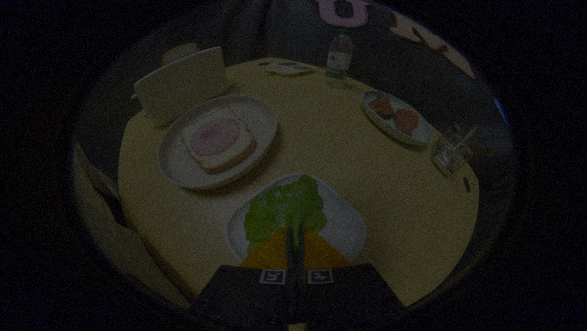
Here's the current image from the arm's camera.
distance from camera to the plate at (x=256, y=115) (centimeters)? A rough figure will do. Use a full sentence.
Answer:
Looking through the camera, the plate at (x=256, y=115) is about 24 centimeters away.
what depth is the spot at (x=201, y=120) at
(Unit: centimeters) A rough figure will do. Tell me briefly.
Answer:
The camera depth at the spot at (x=201, y=120) is 21 centimeters.
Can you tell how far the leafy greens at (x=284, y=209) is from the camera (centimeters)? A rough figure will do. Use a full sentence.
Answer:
Looking through the camera, the leafy greens at (x=284, y=209) are about 15 centimeters away.
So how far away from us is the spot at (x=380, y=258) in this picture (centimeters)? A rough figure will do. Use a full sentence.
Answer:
In this image, the depth of the spot at (x=380, y=258) is roughly 15 centimeters.
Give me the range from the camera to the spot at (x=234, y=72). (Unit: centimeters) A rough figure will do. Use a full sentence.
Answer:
The estimated depth of the spot at (x=234, y=72) from the camera is 43 centimeters.
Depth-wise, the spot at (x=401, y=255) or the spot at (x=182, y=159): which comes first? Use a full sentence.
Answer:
For the spot at (x=401, y=255) versus the spot at (x=182, y=159), closer to the camera is the spot at (x=401, y=255).
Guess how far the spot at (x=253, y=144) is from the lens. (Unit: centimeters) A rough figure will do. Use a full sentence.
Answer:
Along the camera's viewing axis, the spot at (x=253, y=144) is 20 centimeters out.
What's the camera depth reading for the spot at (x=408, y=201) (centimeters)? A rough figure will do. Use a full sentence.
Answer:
The image puts the spot at (x=408, y=201) at a depth of 19 centimeters.
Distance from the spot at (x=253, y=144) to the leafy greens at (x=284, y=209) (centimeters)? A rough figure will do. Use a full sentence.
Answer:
The actual distance between the leafy greens at (x=284, y=209) and the spot at (x=253, y=144) is close to 11 centimeters.
